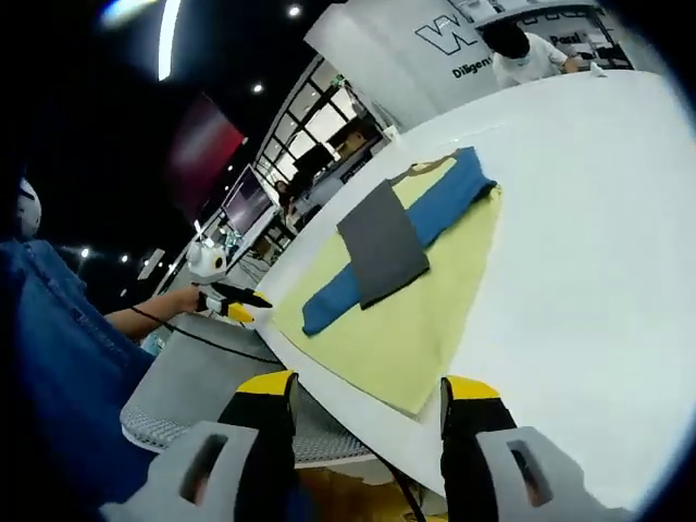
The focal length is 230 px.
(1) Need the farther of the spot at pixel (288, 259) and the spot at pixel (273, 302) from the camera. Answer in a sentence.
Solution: Comparing the spot at pixel (273, 302) and the spot at pixel (288, 259), the more distant object is the spot at pixel (288, 259).
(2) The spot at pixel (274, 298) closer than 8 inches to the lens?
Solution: No
